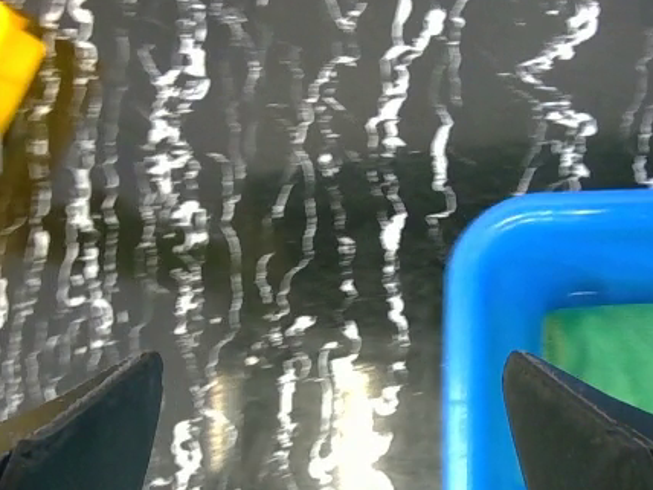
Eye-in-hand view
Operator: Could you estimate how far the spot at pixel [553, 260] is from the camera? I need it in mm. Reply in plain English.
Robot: The camera sees the spot at pixel [553, 260] at a depth of 316 mm.
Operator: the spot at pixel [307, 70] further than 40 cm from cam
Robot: Yes.
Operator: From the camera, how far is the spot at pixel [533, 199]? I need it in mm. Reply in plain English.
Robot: Relative to the camera, the spot at pixel [533, 199] sits at a depth of 288 mm.
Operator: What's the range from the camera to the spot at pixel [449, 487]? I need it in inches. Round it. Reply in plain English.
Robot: In this image, the depth of the spot at pixel [449, 487] is roughly 11 in.
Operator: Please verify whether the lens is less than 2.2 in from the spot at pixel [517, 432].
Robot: No.
